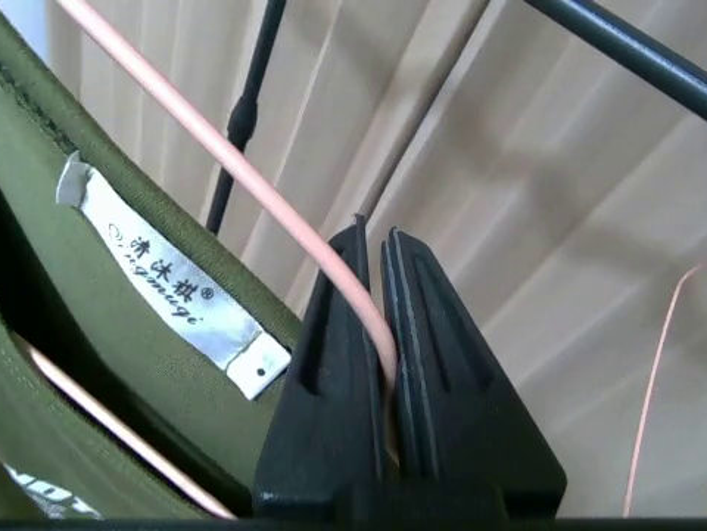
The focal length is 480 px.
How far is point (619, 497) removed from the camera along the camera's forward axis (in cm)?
84.3

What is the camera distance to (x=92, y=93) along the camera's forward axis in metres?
1.24

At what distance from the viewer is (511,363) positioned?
2.791 ft

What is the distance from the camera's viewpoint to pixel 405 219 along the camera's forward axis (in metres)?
0.81

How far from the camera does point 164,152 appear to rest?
3.898 ft

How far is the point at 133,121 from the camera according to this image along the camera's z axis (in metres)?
1.18
